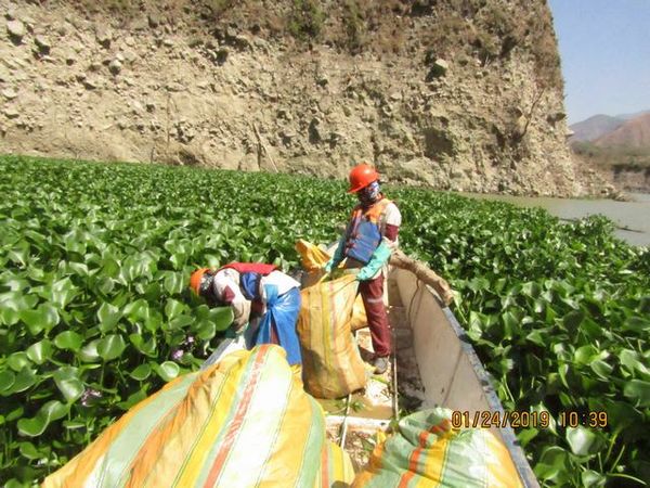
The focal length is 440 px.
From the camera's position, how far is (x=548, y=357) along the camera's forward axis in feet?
7.75

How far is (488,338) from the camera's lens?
2.74 meters

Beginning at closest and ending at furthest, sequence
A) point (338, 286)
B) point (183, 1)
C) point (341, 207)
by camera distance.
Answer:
point (338, 286), point (341, 207), point (183, 1)

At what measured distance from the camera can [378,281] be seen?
358 centimetres

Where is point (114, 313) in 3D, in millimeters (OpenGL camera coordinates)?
(-1073, -356, -2229)

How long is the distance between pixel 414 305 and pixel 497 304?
1.40 meters

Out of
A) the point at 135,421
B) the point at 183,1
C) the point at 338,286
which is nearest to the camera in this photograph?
the point at 135,421

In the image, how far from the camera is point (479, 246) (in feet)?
16.7

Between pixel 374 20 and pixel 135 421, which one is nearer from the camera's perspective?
pixel 135 421

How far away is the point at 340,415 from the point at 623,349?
1.71 meters

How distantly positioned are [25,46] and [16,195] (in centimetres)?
1917

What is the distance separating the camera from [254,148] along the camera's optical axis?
24.2 m

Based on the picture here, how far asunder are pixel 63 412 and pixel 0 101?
75.9 feet

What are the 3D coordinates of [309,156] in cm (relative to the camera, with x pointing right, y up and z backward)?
(-87, 484, -2431)

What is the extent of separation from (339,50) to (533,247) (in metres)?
23.3

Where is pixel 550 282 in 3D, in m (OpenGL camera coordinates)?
(1.61, -0.27, -3.12)

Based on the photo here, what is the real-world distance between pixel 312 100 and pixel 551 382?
78.9 feet

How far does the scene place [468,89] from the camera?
2514 centimetres

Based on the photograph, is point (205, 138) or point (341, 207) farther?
point (205, 138)

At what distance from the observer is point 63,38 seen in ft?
68.9

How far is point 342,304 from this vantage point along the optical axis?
309cm

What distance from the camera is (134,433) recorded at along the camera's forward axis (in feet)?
5.38

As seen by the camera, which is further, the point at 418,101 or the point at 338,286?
the point at 418,101
